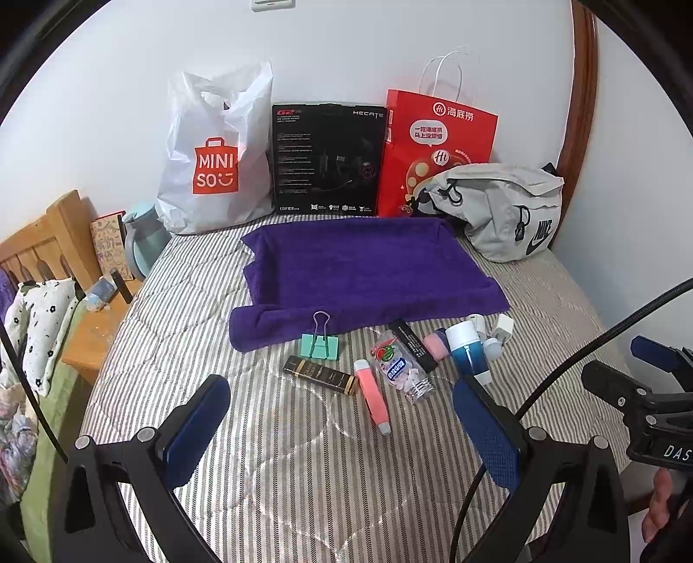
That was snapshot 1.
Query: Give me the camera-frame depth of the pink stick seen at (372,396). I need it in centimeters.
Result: 25.7
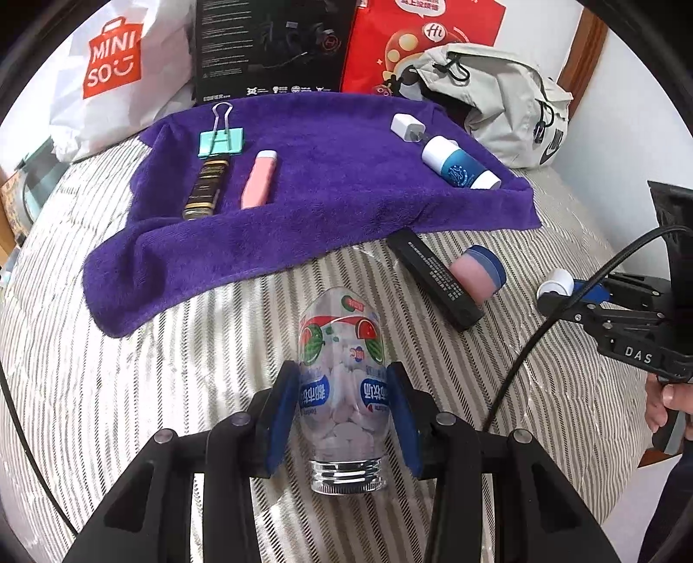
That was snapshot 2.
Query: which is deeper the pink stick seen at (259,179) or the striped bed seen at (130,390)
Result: pink stick
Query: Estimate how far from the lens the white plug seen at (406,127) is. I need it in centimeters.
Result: 24.6
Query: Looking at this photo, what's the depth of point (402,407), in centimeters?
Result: 8.7
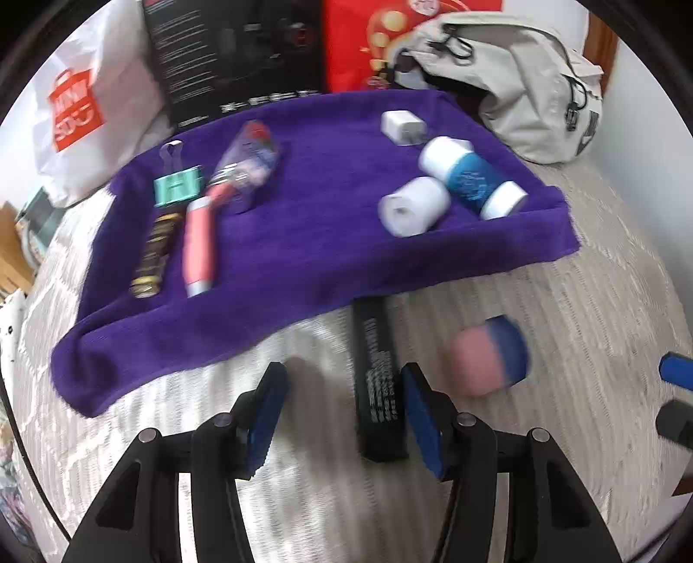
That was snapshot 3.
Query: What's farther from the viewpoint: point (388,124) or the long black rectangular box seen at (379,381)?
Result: point (388,124)
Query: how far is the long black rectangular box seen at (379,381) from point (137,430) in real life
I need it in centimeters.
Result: 14.1
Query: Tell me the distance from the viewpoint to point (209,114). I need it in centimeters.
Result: 25.3
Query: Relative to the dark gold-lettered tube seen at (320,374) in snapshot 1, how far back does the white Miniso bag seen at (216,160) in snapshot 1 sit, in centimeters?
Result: 9.6
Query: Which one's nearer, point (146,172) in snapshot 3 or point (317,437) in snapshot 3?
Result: point (317,437) in snapshot 3
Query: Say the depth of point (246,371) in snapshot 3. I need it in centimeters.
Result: 12.5
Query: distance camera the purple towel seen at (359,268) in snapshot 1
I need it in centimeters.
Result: 41.1
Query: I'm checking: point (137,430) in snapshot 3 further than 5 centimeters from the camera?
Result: Yes
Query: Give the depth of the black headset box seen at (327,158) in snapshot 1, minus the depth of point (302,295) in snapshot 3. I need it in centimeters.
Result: 33.9
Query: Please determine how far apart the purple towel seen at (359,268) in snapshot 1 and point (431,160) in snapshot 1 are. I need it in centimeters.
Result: 26.5
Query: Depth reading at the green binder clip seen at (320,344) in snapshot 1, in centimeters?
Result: 29.6
